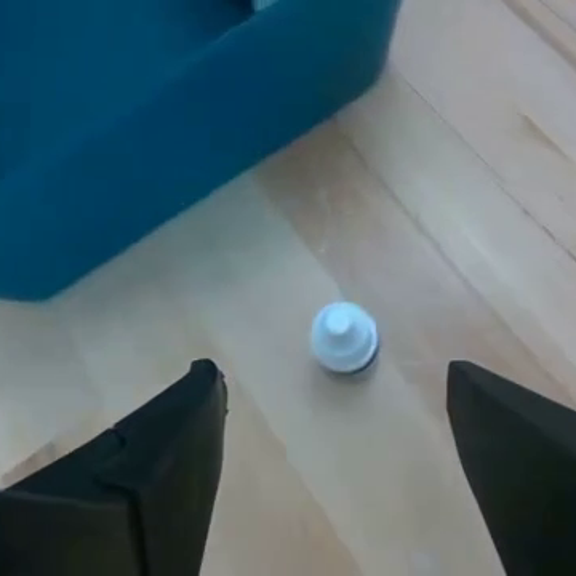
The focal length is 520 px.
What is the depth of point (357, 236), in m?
0.181
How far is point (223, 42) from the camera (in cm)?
12.7
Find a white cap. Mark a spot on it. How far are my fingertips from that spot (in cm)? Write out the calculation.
Where the fingertips would meet: at (338, 378), depth ≈ 10.9 cm
White cap: at (344, 335), depth ≈ 13.5 cm
Ahead = object depth - fingertip depth = 13.5 - 10.9 = 2.6 cm
Right of the fingertips ≈ 0.4 cm
Down from the fingertips ≈ -0.7 cm
Distance = sqrt(ahead^2 + right^2 + down^2) = sqrt(2.6^2 + 0.4^2 + (-0.7)^2) = 2.7 cm
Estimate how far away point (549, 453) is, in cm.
7.1
